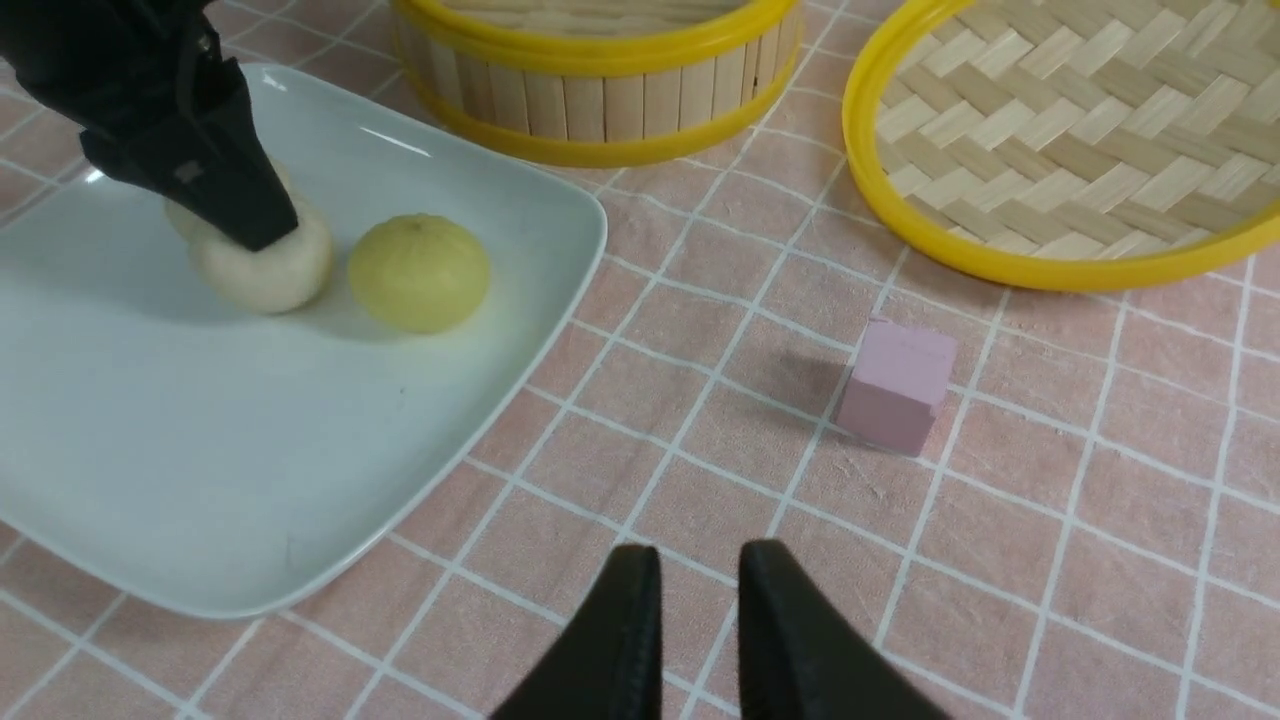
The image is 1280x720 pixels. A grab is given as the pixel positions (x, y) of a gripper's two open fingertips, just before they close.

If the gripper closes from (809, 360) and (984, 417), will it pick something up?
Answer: Yes

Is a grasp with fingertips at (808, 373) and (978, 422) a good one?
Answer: Yes

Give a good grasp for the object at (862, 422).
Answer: [[822, 376], [962, 422]]

